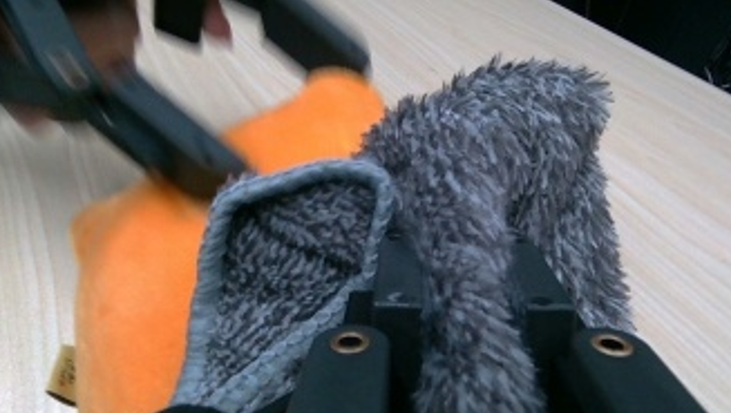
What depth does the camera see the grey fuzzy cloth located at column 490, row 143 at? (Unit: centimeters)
9.3 cm
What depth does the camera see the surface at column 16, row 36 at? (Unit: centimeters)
12.7 cm
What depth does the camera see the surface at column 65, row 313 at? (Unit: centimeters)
20.5 cm
